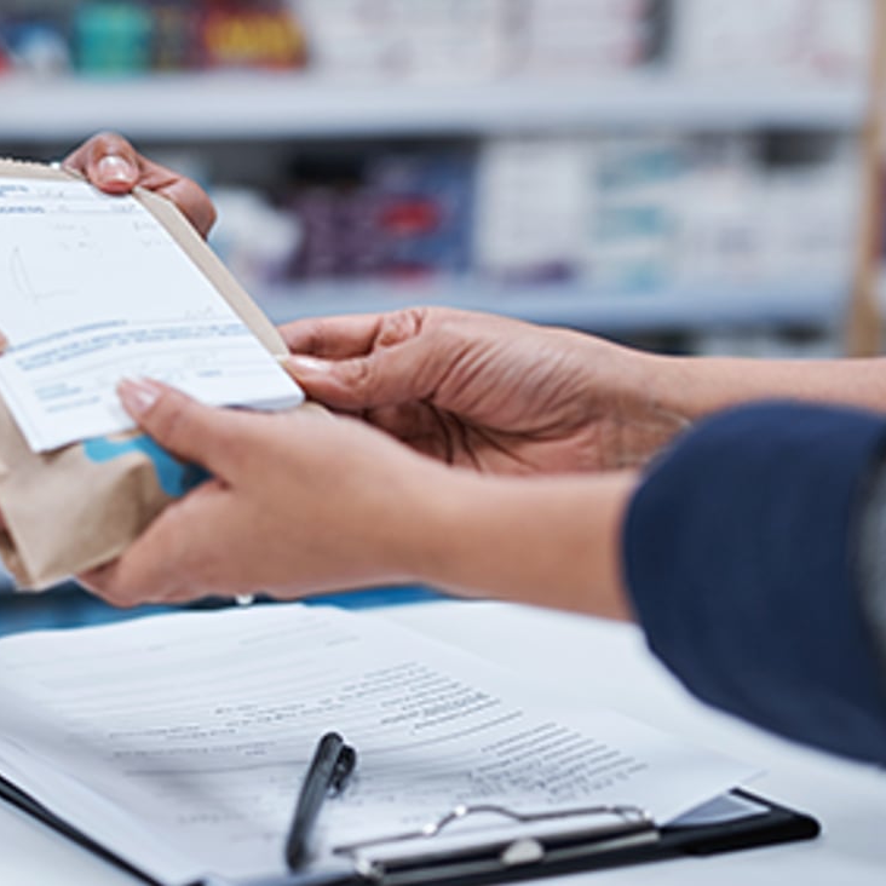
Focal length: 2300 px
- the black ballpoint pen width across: 0.011 m
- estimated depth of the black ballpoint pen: 0.942 m
